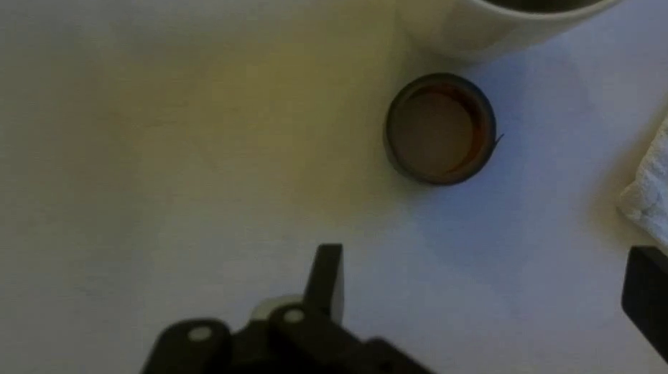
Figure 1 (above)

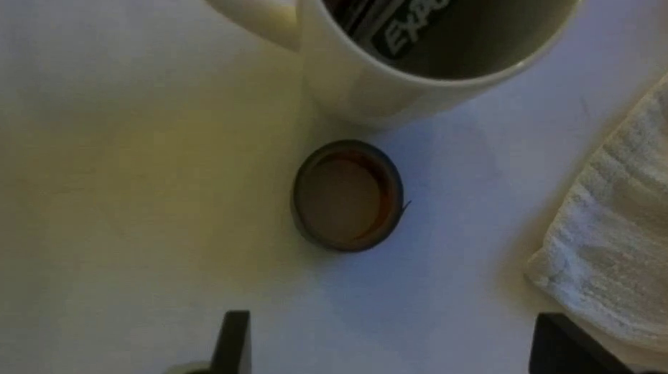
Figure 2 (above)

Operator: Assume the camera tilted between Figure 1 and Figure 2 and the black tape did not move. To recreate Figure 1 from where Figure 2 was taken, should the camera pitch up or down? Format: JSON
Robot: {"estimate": "down"}
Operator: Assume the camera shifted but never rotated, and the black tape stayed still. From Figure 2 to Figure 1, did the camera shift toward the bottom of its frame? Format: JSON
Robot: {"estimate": "yes"}
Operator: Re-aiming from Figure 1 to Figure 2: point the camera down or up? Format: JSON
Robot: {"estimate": "up"}
